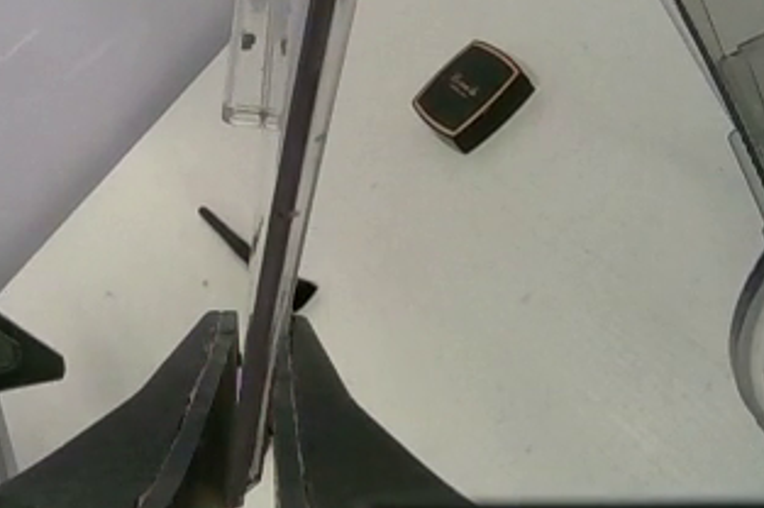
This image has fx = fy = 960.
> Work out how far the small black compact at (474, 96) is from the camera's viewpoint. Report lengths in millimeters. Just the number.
613
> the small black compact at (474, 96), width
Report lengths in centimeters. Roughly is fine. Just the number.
7
